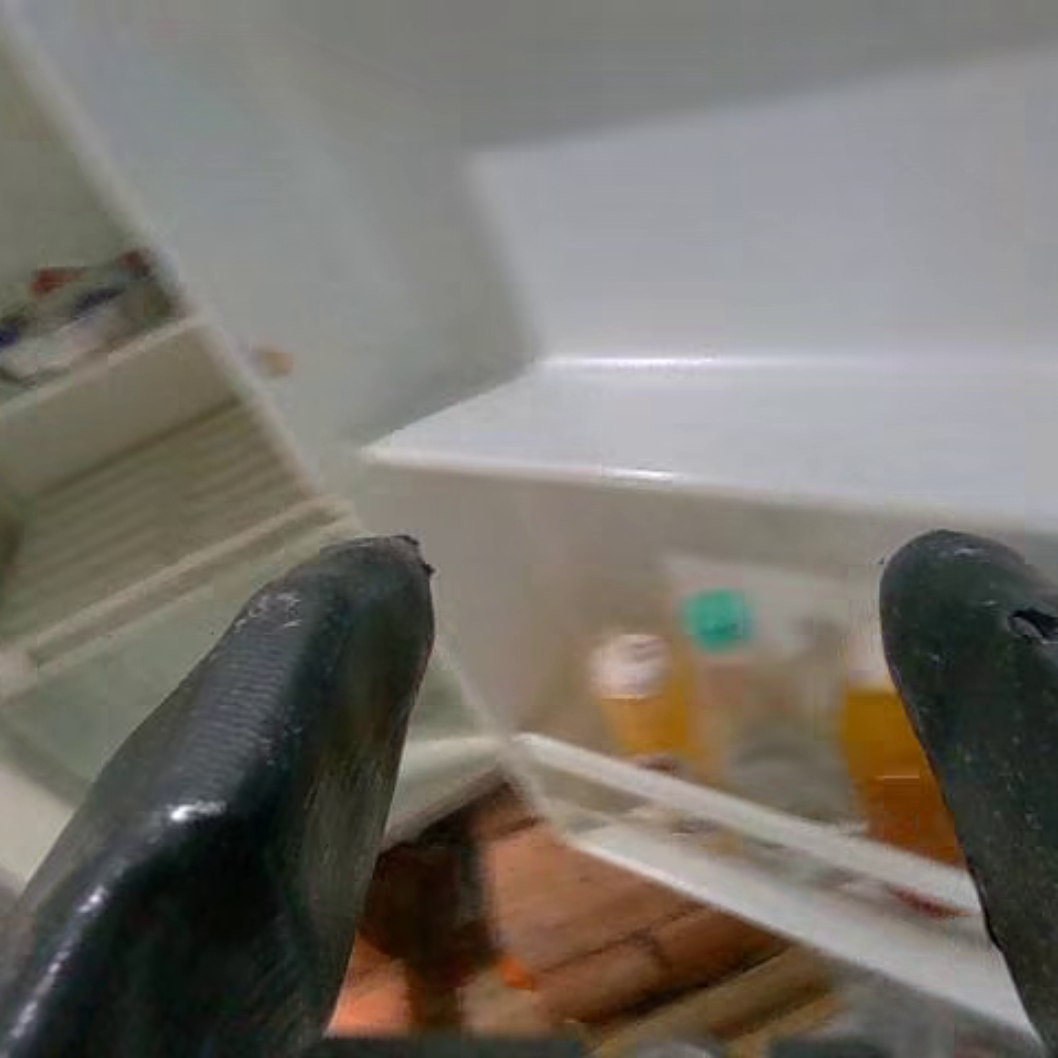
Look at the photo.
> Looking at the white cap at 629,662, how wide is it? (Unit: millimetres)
Roughly 35mm.
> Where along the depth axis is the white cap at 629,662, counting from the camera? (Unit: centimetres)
Roughly 48.8cm.
